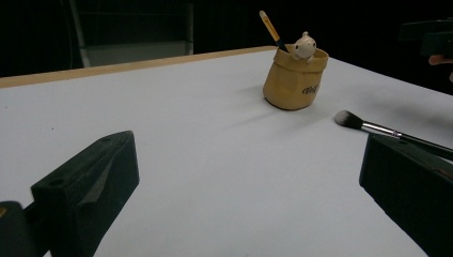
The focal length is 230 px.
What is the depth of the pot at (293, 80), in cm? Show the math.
True span ≈ 7.6 cm
Edge pixels: (271, 67), (320, 85)
Apparent span = √((320 - 271)² + (85 - 67)²) = 52 px
Depth = focal length × true span / apparent span = 230 × 7.6 / 52 = 33.6 cm
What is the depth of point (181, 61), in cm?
52.1
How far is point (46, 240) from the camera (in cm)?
5.3
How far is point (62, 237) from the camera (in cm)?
5.4
